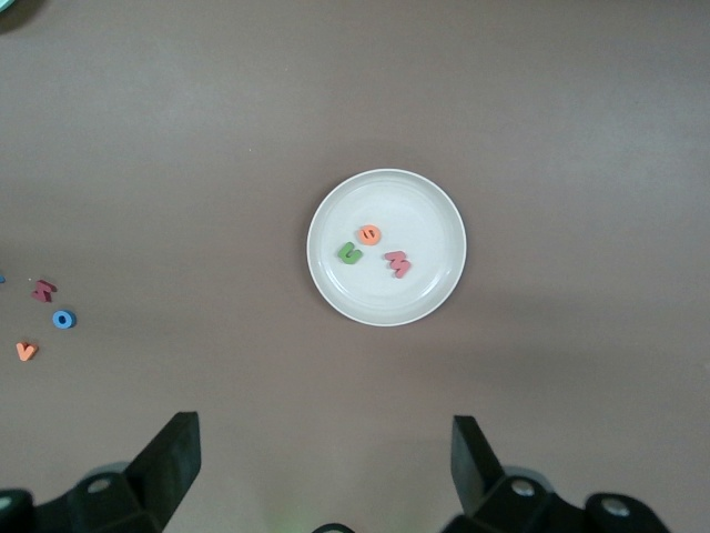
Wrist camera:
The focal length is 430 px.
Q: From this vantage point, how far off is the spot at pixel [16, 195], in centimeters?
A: 54.3
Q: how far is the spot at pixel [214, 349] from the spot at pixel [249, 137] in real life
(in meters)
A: 0.284
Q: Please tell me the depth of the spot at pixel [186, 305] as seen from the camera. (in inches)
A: 22.5
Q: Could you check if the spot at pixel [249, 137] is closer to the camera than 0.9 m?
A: Yes
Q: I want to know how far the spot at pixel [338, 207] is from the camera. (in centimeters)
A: 53.8
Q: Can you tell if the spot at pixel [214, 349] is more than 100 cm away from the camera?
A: No
